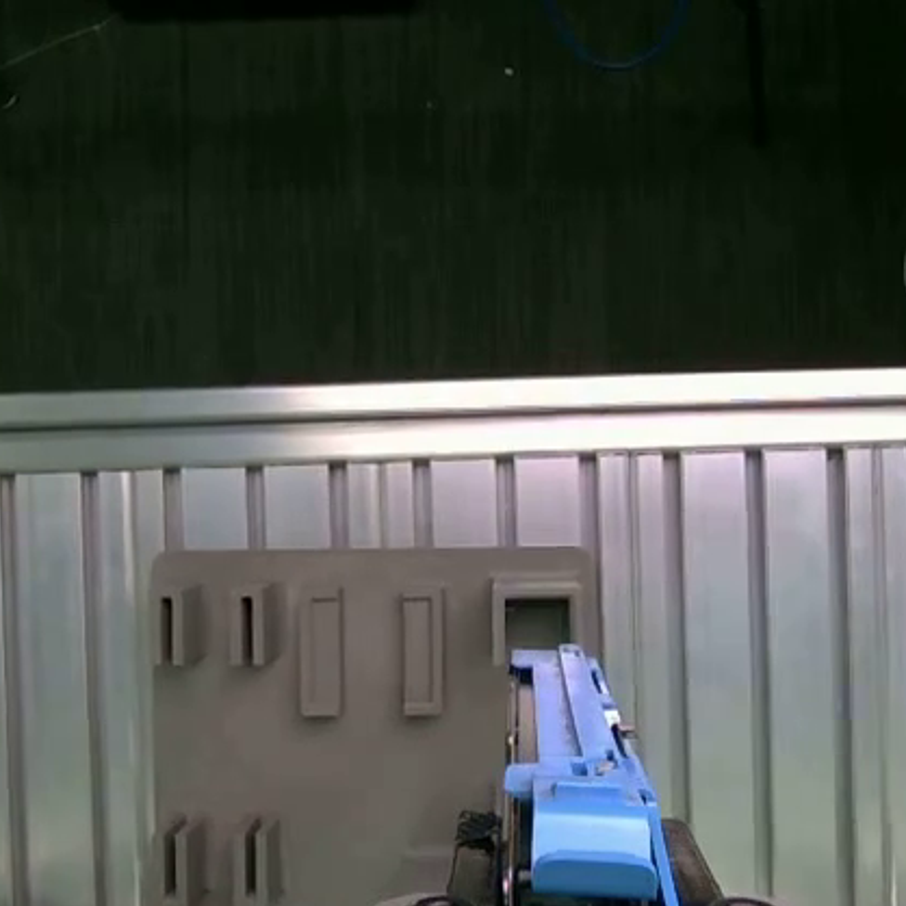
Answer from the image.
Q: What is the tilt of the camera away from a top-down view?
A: 4 deg
